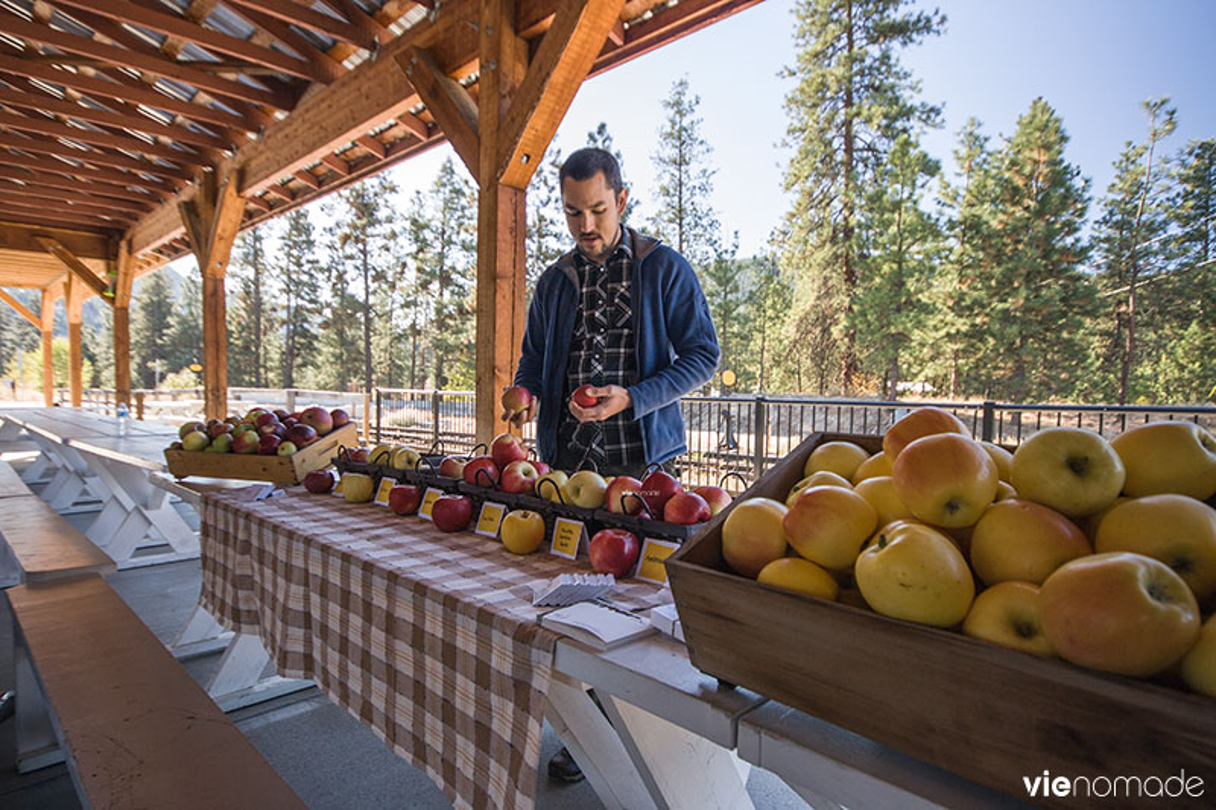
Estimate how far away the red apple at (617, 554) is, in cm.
119.6
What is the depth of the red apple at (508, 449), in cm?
168.5
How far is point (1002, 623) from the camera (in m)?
0.553
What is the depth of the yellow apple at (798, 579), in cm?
68.4
